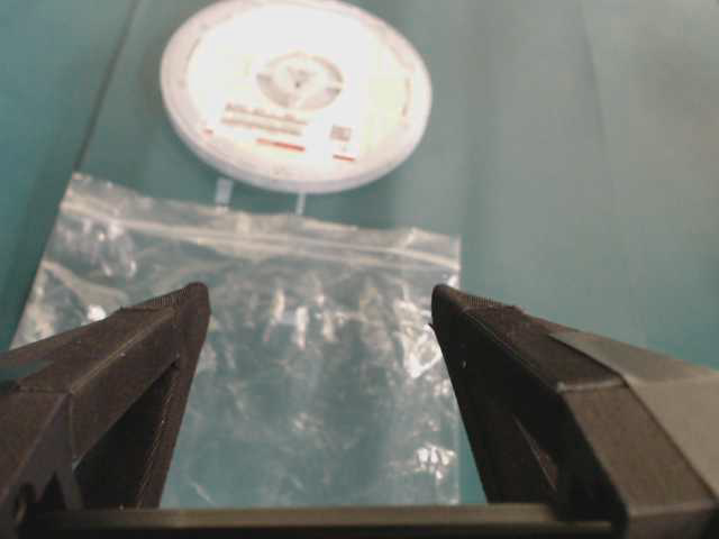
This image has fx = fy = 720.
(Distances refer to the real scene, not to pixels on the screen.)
**Next, the distance between the spot at pixel (x=606, y=416) and the spot at pixel (x=691, y=124).**
0.488 m

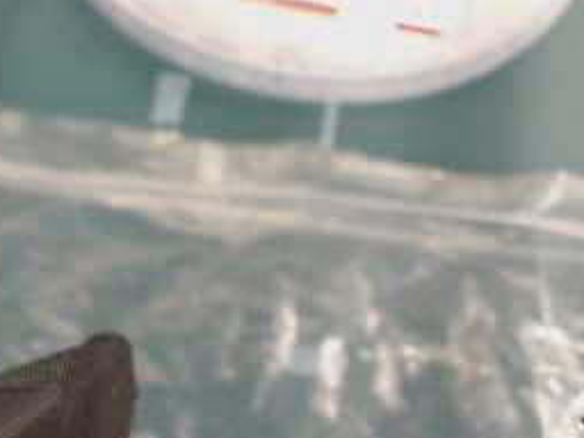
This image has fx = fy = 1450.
**Next, the distance between the spot at pixel (x=190, y=19) and the spot at pixel (x=233, y=368).**
0.110 m

